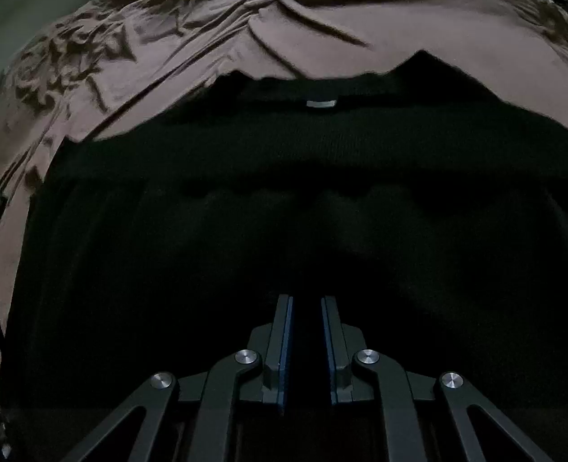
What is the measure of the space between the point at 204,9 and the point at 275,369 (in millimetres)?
578

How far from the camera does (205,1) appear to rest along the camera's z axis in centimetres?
40.6

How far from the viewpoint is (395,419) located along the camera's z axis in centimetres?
5.6

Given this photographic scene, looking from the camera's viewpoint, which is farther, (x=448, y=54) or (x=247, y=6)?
(x=247, y=6)

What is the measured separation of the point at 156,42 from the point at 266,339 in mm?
551

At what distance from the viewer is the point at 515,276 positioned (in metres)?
0.115

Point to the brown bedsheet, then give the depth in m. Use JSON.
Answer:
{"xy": [309, 19], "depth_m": 0.319}

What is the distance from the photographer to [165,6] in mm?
438

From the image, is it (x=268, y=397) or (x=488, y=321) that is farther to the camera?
(x=488, y=321)

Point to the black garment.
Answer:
(309, 209)

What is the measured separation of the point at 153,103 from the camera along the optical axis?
1.059 ft

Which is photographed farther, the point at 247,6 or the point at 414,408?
the point at 247,6

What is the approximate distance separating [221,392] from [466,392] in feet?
0.232

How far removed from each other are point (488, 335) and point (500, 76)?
0.991 ft

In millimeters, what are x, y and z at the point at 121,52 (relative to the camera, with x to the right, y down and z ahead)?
(-341, -365, 434)

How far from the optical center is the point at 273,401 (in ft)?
0.237

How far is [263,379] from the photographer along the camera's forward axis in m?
0.082

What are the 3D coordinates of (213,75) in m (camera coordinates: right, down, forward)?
(-0.090, -0.191, 0.311)

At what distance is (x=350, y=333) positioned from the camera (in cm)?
10.0

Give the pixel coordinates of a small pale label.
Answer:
[322,103]
